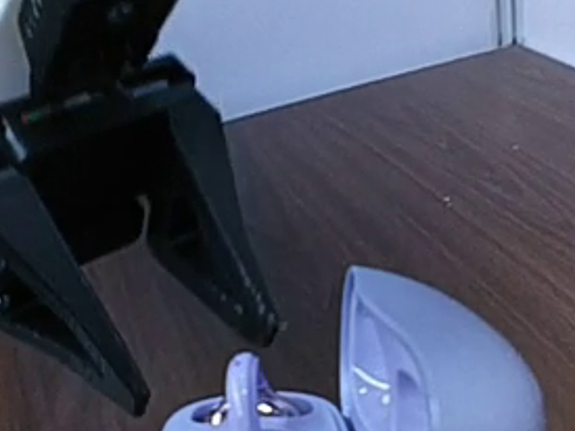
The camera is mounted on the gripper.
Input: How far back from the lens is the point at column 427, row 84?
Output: 78.1 cm
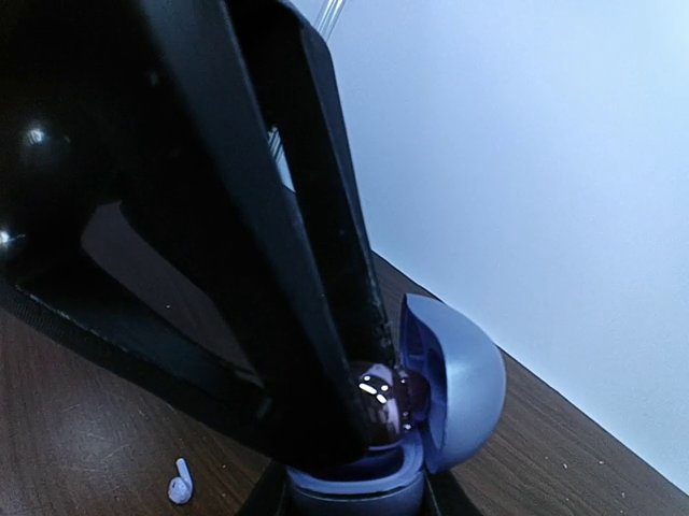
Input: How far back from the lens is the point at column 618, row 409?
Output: 44.0 cm
